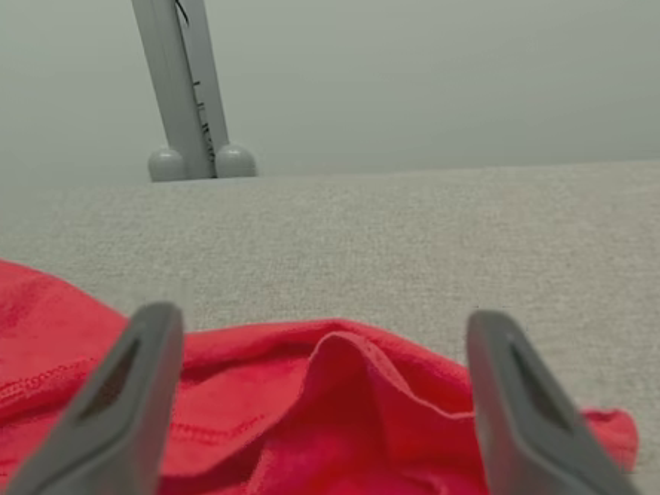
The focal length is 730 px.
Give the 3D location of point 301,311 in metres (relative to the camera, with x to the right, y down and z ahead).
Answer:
(-0.012, 0.026, 0.294)

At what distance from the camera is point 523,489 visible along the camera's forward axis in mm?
84

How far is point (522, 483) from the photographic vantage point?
0.084m

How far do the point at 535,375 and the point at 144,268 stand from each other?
26.7 centimetres

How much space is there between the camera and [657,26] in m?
0.619

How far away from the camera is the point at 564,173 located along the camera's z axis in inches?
15.65

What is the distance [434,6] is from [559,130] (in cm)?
16.4

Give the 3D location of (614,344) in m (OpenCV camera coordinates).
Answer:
(0.103, 0.035, 0.262)

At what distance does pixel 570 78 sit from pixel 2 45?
522mm

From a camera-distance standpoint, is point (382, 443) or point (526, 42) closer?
point (382, 443)

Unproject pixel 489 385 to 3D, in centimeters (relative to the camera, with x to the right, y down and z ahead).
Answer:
(2.1, 1.8, 9.5)

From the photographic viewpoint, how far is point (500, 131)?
0.689m

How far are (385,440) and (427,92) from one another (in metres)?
0.513

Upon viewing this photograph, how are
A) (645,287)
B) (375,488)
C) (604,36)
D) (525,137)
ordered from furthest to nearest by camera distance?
(525,137) > (604,36) > (645,287) > (375,488)

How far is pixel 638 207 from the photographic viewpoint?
0.351 m

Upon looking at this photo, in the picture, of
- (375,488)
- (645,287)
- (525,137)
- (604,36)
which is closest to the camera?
(375,488)

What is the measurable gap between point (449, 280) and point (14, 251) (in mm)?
216

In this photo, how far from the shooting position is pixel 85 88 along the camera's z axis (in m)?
0.706

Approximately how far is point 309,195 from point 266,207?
0.082 ft

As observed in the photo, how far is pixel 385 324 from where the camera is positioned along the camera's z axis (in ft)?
0.922

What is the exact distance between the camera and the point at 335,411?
8.13 inches

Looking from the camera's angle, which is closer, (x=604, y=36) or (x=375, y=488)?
(x=375, y=488)

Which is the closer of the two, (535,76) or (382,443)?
(382,443)
